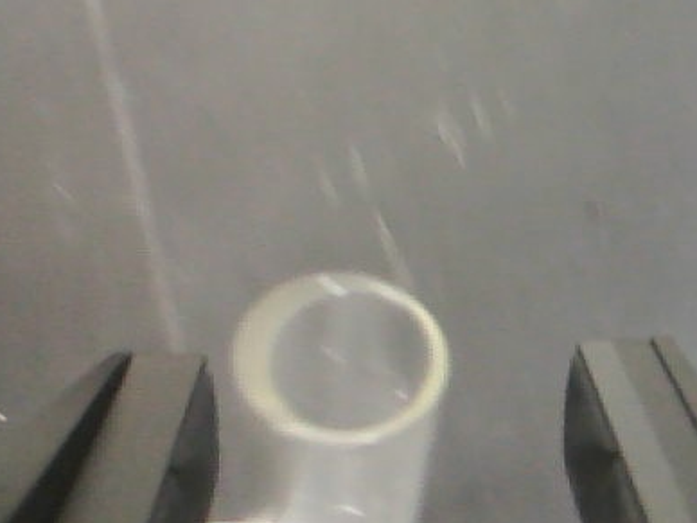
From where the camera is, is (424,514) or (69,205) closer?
(424,514)

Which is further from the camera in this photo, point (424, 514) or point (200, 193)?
point (200, 193)

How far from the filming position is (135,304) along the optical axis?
276 millimetres

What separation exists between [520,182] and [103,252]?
132mm

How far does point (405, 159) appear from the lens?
0.265 metres

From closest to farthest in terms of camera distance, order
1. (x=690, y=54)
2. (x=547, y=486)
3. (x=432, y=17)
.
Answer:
1. (x=547, y=486)
2. (x=690, y=54)
3. (x=432, y=17)

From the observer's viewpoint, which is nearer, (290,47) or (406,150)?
(406,150)

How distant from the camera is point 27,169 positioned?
30.4cm

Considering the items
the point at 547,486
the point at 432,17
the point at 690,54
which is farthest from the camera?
the point at 432,17

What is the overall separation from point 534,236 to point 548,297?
0.018 m

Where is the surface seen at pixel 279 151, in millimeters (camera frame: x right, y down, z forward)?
(-22, -34, 278)

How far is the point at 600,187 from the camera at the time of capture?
0.245m

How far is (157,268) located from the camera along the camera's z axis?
27.8cm

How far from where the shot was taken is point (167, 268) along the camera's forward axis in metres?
0.277

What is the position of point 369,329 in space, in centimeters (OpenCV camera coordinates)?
(0.6, 1.9, 25.2)

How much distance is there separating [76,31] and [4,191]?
6.3 cm

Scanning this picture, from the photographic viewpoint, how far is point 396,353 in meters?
0.248

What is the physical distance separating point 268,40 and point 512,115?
89 mm

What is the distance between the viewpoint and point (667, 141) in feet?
0.796

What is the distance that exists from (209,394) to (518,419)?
145 mm

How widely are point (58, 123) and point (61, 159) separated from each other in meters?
0.014

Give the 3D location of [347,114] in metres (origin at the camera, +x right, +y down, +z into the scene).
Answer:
(0.000, -0.046, 0.276)

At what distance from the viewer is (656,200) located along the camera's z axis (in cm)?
23.9
